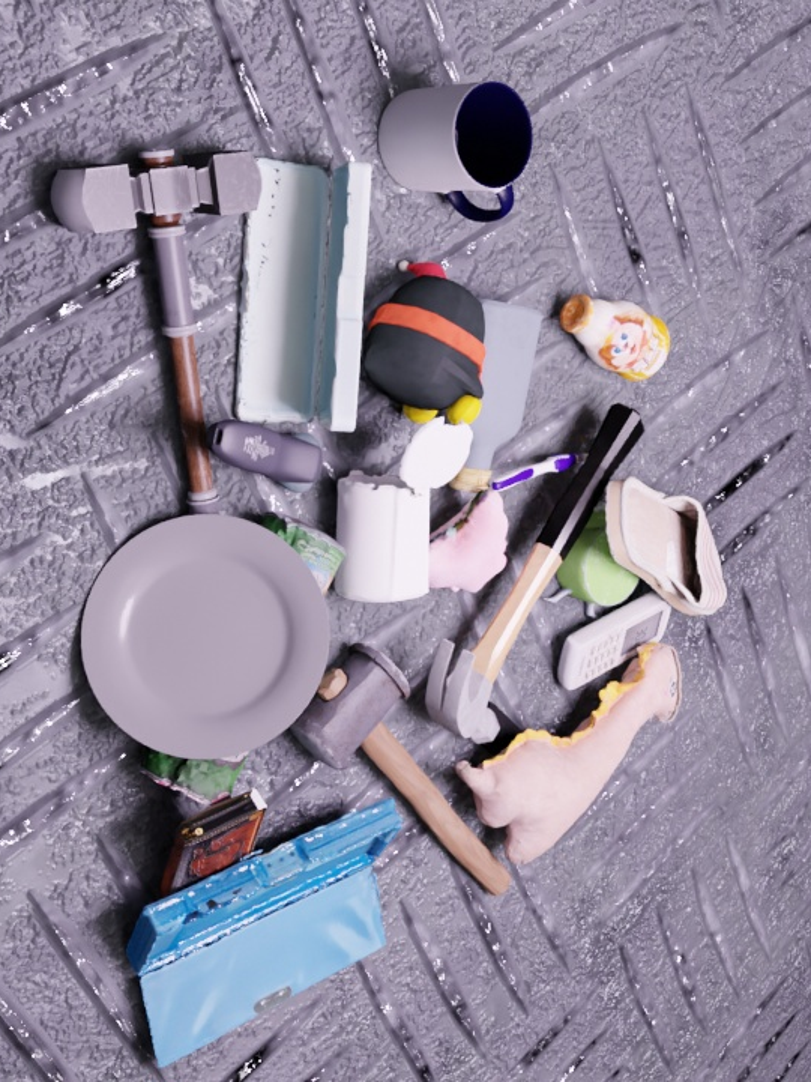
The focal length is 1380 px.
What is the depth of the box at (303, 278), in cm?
103.4
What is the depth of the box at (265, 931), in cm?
112.5
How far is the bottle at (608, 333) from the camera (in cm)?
124.3
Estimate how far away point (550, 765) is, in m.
1.25
